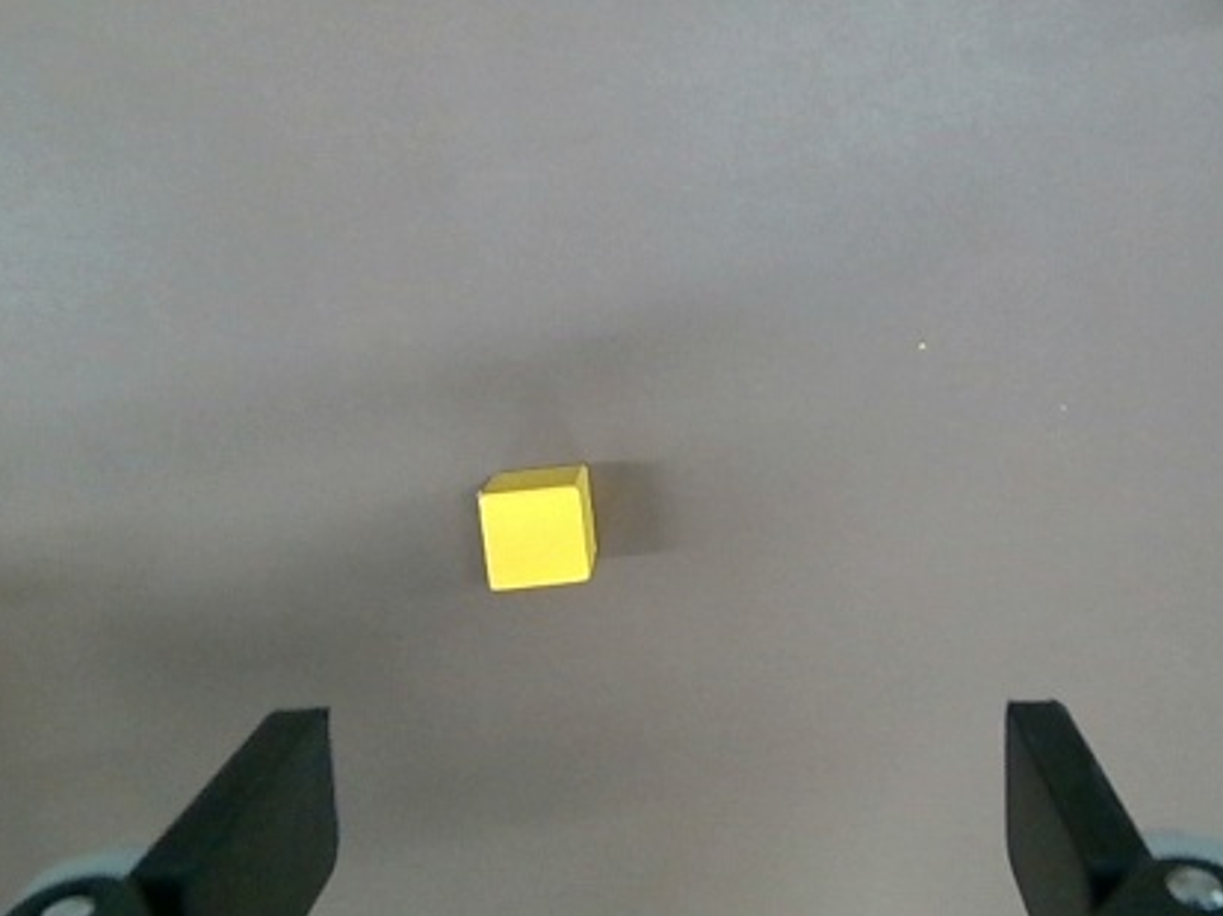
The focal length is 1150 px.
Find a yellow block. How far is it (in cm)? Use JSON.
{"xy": [539, 512], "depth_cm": 56.1}
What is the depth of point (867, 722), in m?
0.62
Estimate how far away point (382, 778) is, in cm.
62.3
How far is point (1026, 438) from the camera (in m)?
0.60
